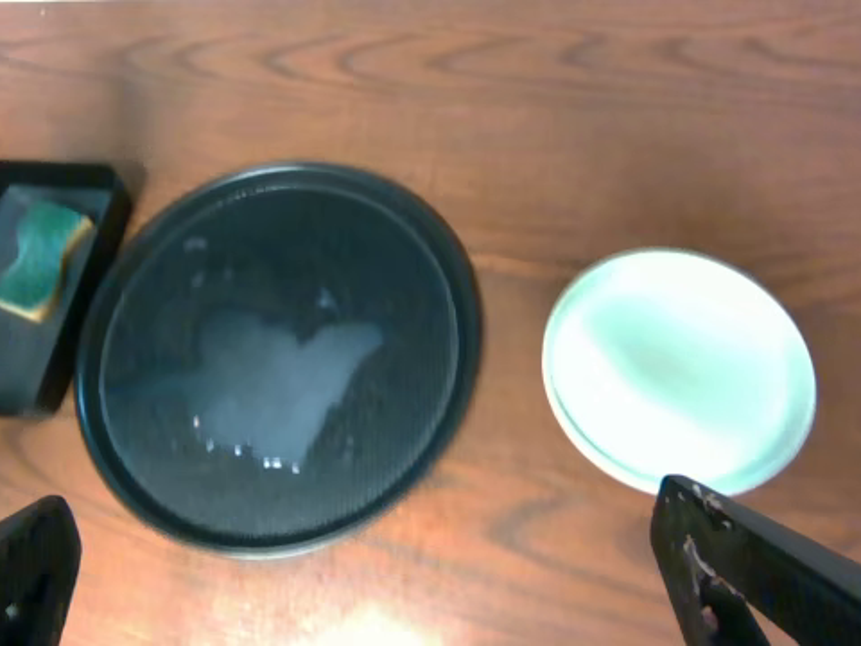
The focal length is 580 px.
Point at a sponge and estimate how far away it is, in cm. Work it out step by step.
Position in the image: (56, 226)
Endpoints: (10, 310), (63, 207)
Size in pixels = √((63 - 10)² + (310 - 207)²) = 116 px
Actual size ≈ 11.9 cm
Depth = focal length · actual size / size in pixels = 580 · 11.9 / 116 = 59.5 cm
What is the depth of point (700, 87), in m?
0.547
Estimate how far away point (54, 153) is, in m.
0.675
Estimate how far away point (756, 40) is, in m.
0.555
